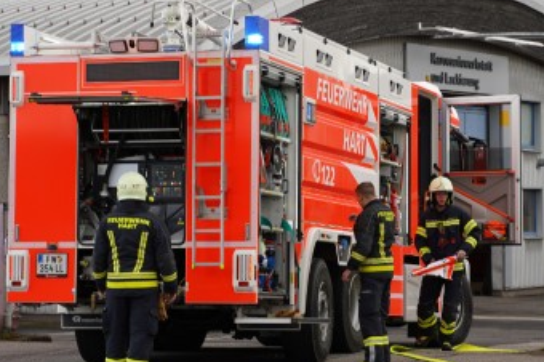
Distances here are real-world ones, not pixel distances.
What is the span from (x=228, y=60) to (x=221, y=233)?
1.54 m

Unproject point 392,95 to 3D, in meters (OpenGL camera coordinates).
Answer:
(1.40, 0.99, -19.08)

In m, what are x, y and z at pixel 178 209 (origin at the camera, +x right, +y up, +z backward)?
(-0.87, -0.26, -15.36)

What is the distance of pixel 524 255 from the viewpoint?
1519 inches

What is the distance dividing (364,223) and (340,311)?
5.32 feet

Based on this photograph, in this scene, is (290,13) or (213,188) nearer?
(213,188)

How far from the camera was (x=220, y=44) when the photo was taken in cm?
1503

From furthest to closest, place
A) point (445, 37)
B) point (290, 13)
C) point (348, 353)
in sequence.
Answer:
point (445, 37)
point (290, 13)
point (348, 353)

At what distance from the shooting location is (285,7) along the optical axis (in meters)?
28.0

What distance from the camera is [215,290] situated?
14708 millimetres

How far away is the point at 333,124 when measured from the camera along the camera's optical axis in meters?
16.9

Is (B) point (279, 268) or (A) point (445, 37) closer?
(B) point (279, 268)

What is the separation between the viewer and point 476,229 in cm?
1828

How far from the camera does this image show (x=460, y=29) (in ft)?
117

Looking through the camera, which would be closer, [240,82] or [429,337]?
[240,82]

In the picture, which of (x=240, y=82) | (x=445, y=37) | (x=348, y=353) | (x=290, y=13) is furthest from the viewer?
(x=445, y=37)

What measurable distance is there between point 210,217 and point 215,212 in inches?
2.6

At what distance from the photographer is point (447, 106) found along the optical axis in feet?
70.9

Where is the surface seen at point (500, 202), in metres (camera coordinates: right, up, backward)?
(3.33, -0.32, -24.06)

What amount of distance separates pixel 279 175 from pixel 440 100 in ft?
19.9

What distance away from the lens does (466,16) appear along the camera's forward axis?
3553 centimetres

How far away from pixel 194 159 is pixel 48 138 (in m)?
1.58

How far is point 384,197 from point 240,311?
423 centimetres
